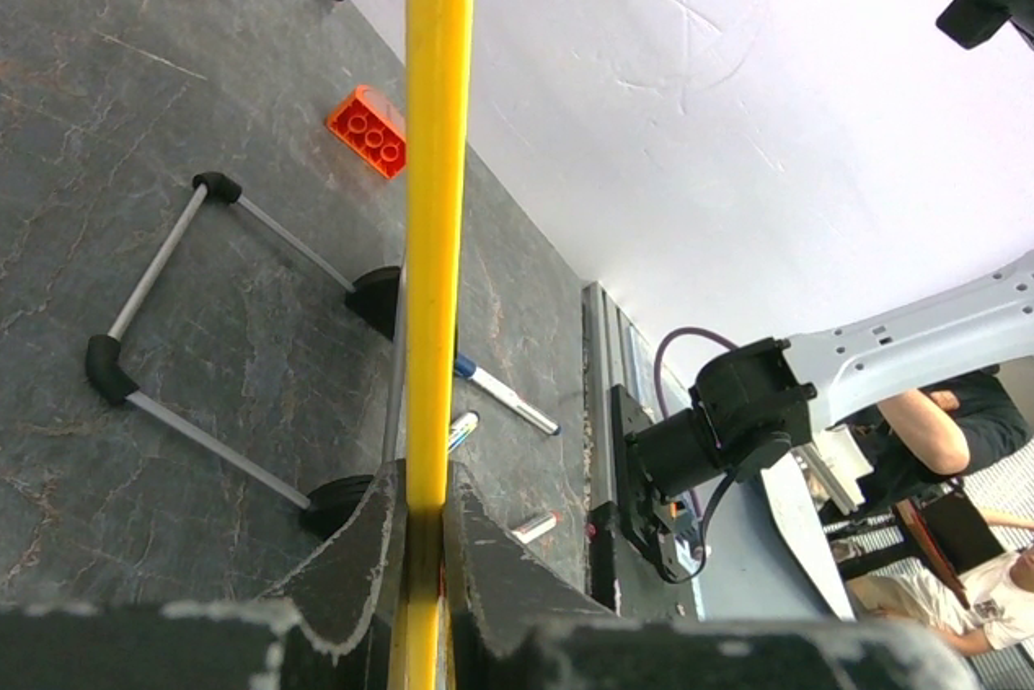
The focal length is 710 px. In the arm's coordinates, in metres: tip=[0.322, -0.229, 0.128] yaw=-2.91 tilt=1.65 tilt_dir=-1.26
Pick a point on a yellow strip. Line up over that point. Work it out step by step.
Yellow strip: at (447, 79)
Going straight down, the gripper lands at: (148, 658)
Error right in the picture ≈ -0.059 m (measured in the arm's xy plane; from this camera angle, the point appears right of the landing spot)
Error up in the picture ≈ -0.019 m (measured in the arm's xy plane; from this camera angle, the point appears above the landing spot)
Picture right, in the arm's axes = (cos(yaw), sin(yaw)) = (cos(-2.91), sin(-2.91)) = (-0.973, -0.230)
Picture up, in the arm's axes = (-sin(yaw), cos(yaw)) = (0.230, -0.973)
Move = error right × picture right + error up × picture up = -0.059 × (-0.973, -0.230) + (-0.019) × (0.230, -0.973) = (0.053, 0.032) m
Goal = tip + move = (0.322, -0.229) + (0.053, 0.032) = (0.375, -0.197) m
Distance to move = √(0.053² + 0.032²) = 0.062 m
Lined up before the move (within 0.02 m)? 0.062 ≥ 0.02, so no
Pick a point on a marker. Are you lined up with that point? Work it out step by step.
Marker: at (467, 421)
Going straight down, the gripper lands at: (148, 658)
Error right in the picture ≈ 0.144 m
Error up in the picture ≈ 0.187 m
Picture right, in the arm's axes = (cos(yaw), sin(yaw)) = (cos(-2.91), sin(-2.91)) = (-0.973, -0.230)
Picture up, in the arm's axes = (-sin(yaw), cos(yaw)) = (0.230, -0.973)
Move = error right × picture right + error up × picture up = 0.144 × (-0.973, -0.230) + 0.187 × (0.230, -0.973) = (-0.097, -0.215) m
Goal = tip + move = (0.322, -0.229) + (-0.097, -0.215) = (0.225, -0.444) m
Distance to move = √((-0.097)² + (-0.215)²) = 0.236 m
Lined up (within 0.02 m)? 0.236 ≥ 0.02, so no
